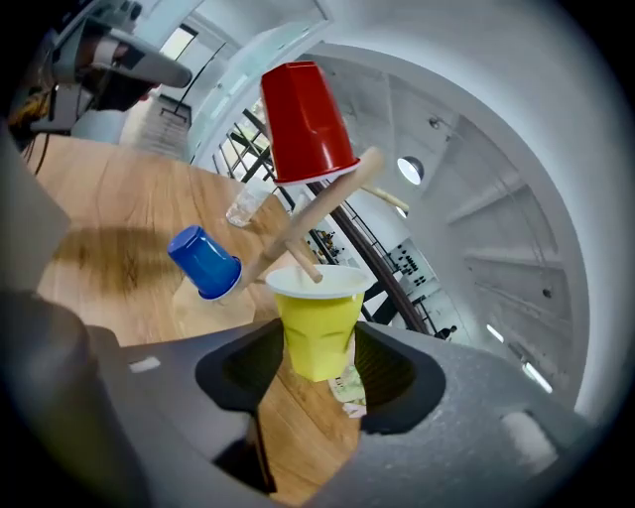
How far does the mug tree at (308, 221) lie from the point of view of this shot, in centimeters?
Roughly 14.1 cm
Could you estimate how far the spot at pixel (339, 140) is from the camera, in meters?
Roughly 0.084 m
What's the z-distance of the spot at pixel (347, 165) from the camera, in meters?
Roughly 0.091 m
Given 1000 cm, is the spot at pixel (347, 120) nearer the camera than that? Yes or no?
Yes
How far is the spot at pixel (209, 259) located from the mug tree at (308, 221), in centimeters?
Roughly 11.8 cm
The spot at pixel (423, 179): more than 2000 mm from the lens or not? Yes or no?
Yes
